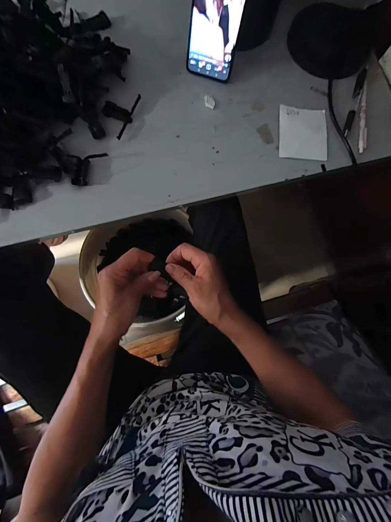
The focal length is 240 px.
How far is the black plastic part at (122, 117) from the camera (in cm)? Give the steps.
Opposite edges: (139, 94), (117, 139)
True size across the view ≈ 8.2 cm
Apparent size = √((139 - 117)² + (139 - 94)²) = 50 px
Depth = focal length · true size / apparent size = 240 · 8.2 / 50 = 39.4 cm
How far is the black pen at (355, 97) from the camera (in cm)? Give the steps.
Opposite edges: (365, 65), (345, 137)
True size across the view ≈ 12.8 cm
Apparent size = √((365 - 345)² + (137 - 65)²) = 75 px
Depth = focal length · true size / apparent size = 240 · 12.8 / 75 = 41.0 cm
